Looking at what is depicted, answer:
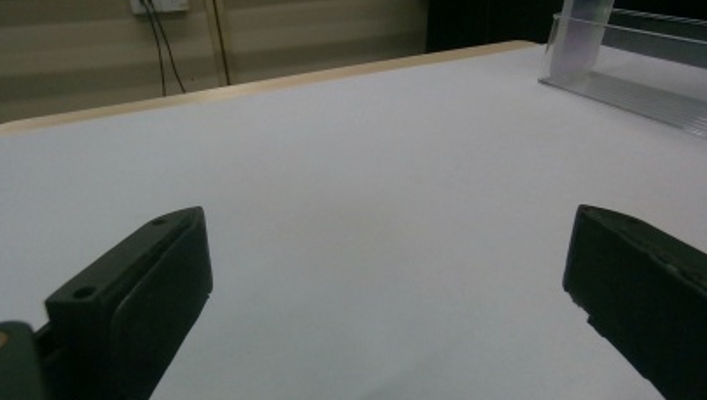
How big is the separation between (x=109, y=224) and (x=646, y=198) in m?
0.352

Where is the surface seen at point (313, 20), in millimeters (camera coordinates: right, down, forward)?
(-163, -728, 1523)

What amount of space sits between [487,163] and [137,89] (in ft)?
4.388

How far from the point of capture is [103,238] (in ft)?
0.725

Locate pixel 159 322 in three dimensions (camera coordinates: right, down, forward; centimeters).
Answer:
(-3.7, 2.3, 7.1)

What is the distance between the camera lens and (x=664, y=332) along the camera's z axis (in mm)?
68

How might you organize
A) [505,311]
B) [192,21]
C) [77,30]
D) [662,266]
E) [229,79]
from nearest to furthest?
1. [662,266]
2. [505,311]
3. [77,30]
4. [192,21]
5. [229,79]

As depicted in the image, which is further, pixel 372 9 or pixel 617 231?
pixel 372 9

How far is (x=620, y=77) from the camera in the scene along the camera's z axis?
369 mm

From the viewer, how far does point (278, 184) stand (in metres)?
0.268

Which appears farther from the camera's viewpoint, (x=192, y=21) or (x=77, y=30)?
(x=192, y=21)

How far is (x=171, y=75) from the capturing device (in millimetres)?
1317

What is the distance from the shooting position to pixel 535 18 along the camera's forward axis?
1.213m

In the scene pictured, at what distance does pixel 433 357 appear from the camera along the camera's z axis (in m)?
0.163

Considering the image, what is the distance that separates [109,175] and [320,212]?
0.162m

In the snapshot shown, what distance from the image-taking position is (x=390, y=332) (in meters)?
0.173

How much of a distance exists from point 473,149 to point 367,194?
110 millimetres

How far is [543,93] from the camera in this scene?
41.8 cm

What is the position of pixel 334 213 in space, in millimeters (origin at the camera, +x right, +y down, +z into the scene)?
(-12, 9, 241)

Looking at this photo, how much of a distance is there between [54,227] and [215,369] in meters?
0.153

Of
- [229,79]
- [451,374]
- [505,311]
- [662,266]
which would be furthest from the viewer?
[229,79]

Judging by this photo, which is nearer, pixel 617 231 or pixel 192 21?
pixel 617 231
